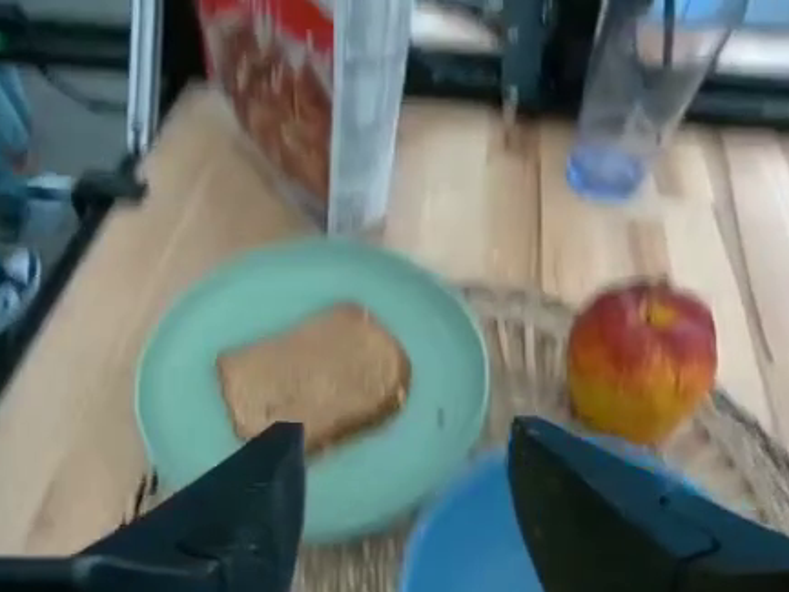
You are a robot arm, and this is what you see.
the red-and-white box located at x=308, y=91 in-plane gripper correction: Left by 4.1cm / up by 6.6cm.
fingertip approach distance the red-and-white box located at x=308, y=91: 29.0cm.
